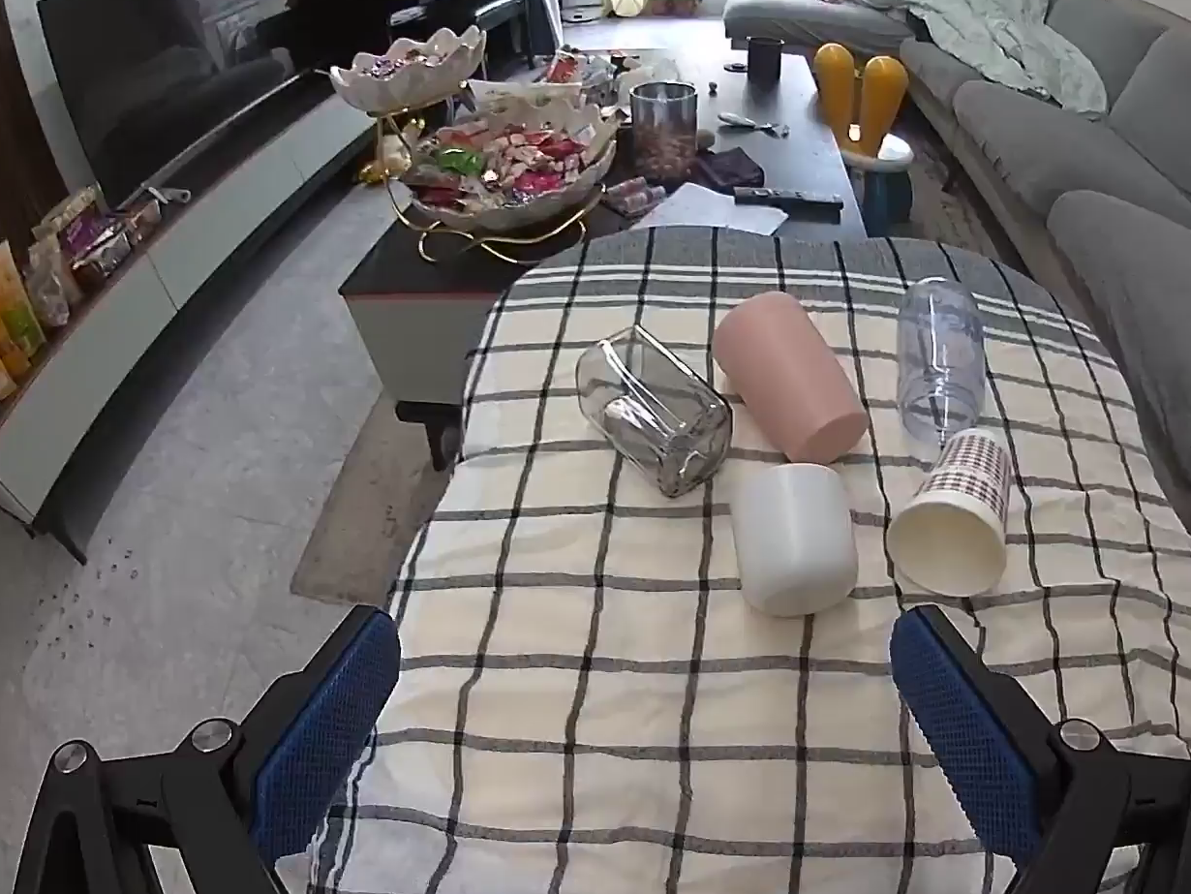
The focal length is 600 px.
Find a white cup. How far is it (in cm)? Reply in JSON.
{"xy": [794, 538], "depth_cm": 29.7}
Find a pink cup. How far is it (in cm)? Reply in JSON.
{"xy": [773, 354], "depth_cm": 37.6}
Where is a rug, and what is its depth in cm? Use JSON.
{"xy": [385, 489], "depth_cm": 99.9}
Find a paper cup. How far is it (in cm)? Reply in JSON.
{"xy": [950, 534], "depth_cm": 30.0}
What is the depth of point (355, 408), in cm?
113.6
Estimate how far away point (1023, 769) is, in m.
0.06
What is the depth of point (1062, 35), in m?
1.47
